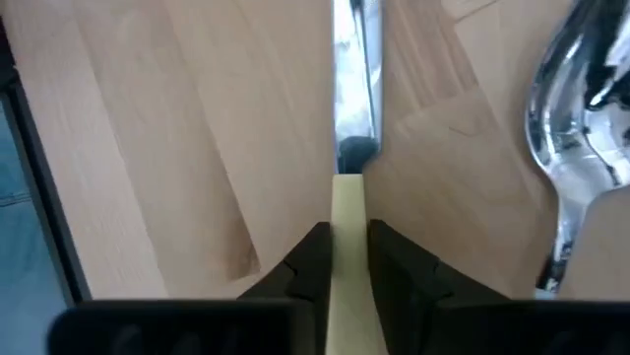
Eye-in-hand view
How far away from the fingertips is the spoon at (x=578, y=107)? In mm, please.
70 millimeters, roughly.

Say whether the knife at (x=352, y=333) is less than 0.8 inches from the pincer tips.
nope

